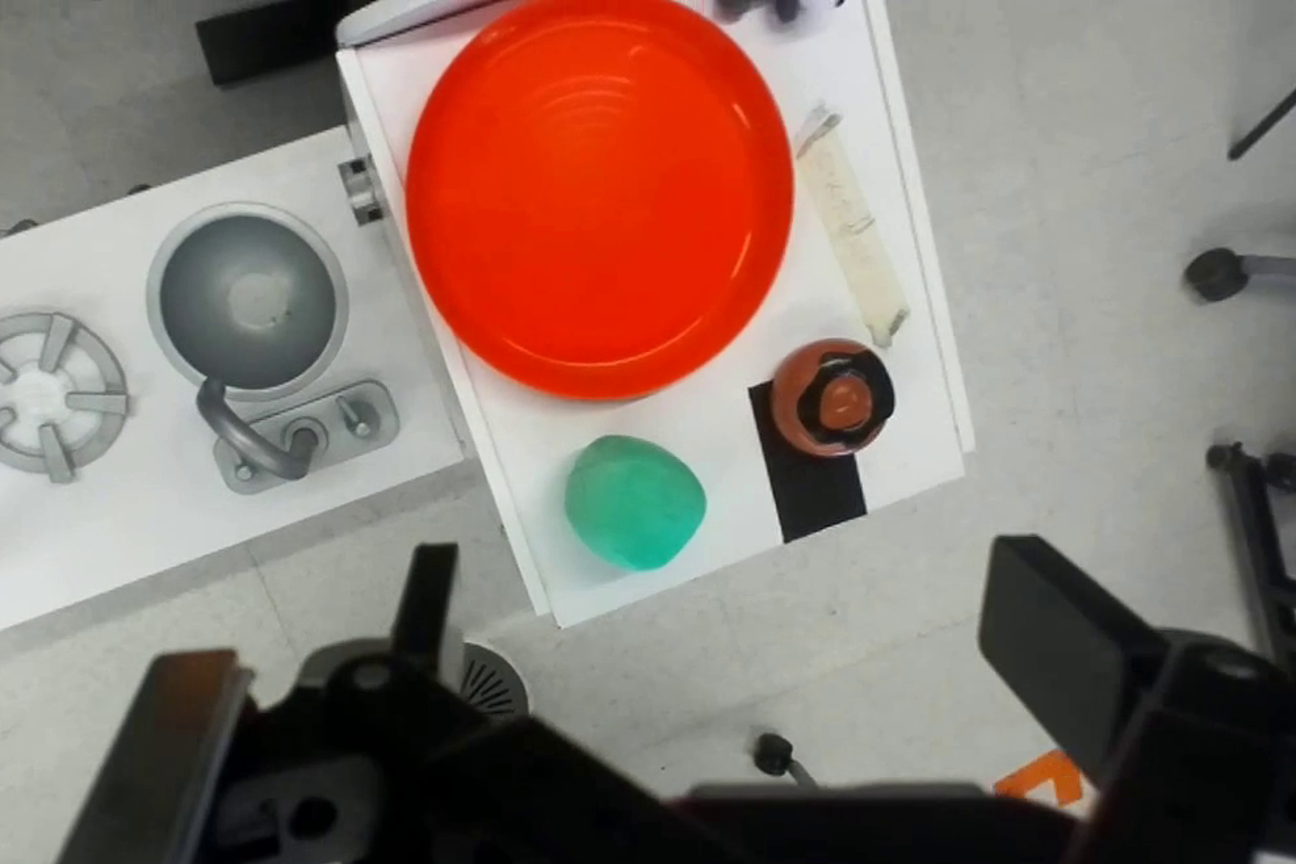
- In a Ken Burns effect going from the green plushie to the brown-and-black donut-like toy, does the view drift right or left?
- Right.
- If the brown-and-black donut-like toy is handed over to where the green plushie sits, which way does it travel in the image, right or left?
- Left.
